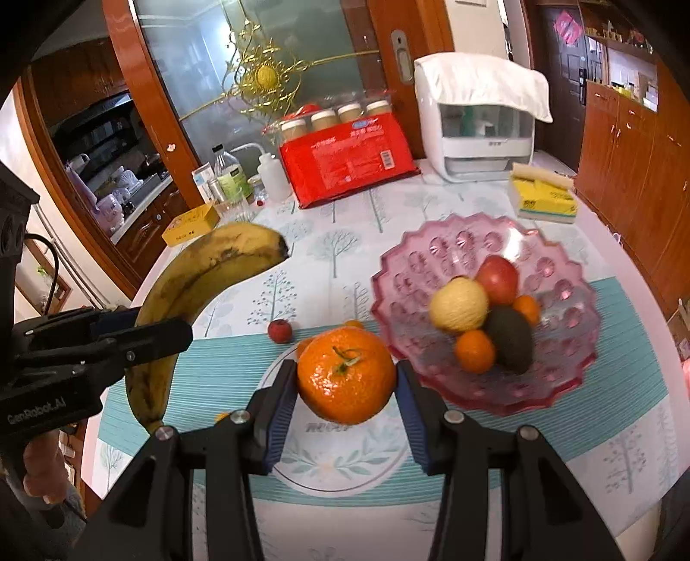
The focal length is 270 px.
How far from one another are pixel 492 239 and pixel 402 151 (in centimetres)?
32.8

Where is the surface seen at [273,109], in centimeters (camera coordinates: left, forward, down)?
(19.7, 56.0, -50.5)

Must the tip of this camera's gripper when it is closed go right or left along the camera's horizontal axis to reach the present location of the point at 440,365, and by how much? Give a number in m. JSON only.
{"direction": "right", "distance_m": 0.094}

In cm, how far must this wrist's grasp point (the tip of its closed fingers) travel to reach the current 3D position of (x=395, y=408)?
16.7

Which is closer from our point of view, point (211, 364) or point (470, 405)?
point (470, 405)

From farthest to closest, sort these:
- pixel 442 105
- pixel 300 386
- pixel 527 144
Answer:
pixel 527 144
pixel 442 105
pixel 300 386

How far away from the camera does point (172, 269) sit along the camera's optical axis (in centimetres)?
11.4

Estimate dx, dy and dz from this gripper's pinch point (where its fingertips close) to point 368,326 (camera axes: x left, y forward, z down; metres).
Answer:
(-0.028, 0.212, 0.002)

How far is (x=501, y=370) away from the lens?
0.23 m

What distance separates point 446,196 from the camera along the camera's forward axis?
49.2cm

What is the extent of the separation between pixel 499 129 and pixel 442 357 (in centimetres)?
49.8

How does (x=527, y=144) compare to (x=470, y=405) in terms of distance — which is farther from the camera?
(x=527, y=144)

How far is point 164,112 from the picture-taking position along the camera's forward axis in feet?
1.62

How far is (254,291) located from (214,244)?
0.34 metres

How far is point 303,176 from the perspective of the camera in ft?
1.69

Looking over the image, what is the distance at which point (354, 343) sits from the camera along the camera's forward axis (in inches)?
4.14

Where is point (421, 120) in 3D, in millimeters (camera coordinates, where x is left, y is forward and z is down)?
(-179, 503, -417)

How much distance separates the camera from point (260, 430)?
0.07 meters

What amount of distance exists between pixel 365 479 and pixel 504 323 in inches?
8.44

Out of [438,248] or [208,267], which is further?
[438,248]

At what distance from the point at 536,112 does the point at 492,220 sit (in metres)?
0.33

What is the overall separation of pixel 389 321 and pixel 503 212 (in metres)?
0.36

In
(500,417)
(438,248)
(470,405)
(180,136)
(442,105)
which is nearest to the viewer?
(470,405)

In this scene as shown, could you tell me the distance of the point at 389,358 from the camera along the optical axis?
10.8 centimetres

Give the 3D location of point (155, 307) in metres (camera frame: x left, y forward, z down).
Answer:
(0.101, 0.113, 0.005)

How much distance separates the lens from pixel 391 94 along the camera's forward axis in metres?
0.48

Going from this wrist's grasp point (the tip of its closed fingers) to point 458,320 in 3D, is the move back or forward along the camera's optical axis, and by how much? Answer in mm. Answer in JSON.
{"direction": "forward", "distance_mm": 120}
